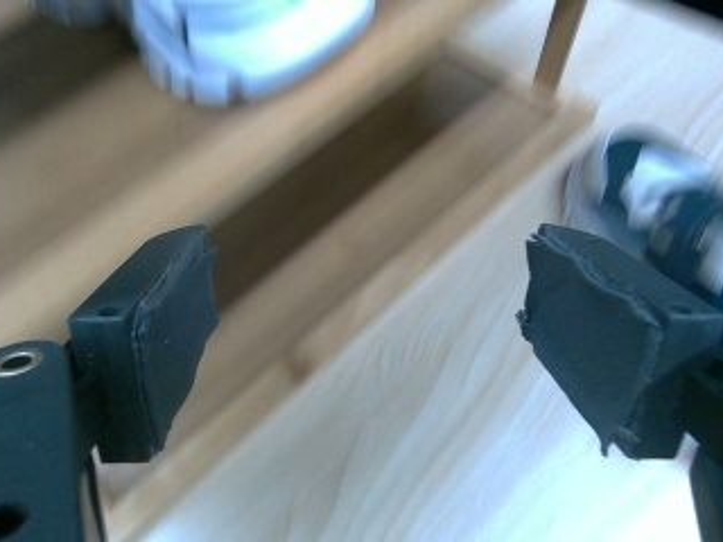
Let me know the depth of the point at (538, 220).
roughly 362 millimeters
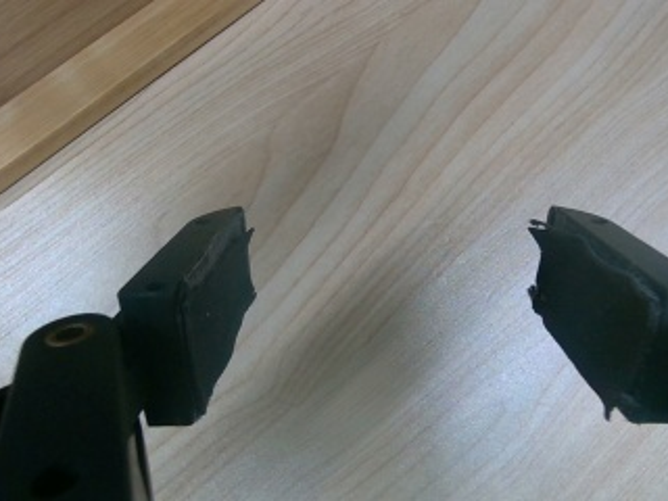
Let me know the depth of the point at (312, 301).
roughly 164 millimeters
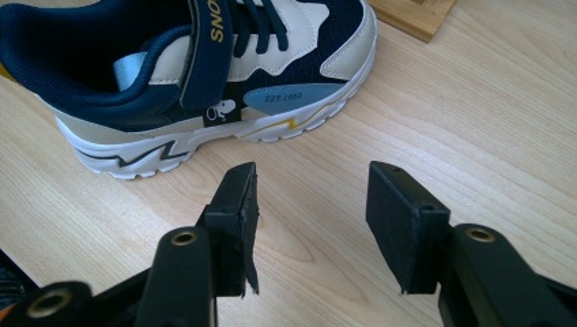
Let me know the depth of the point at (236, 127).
roughly 193 millimeters
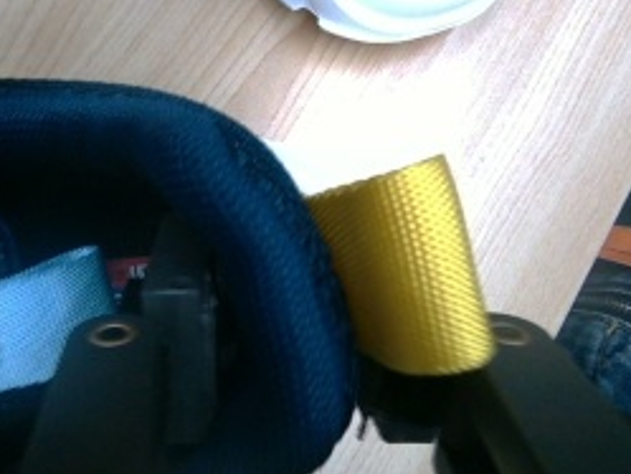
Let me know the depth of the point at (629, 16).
roughly 209 millimeters
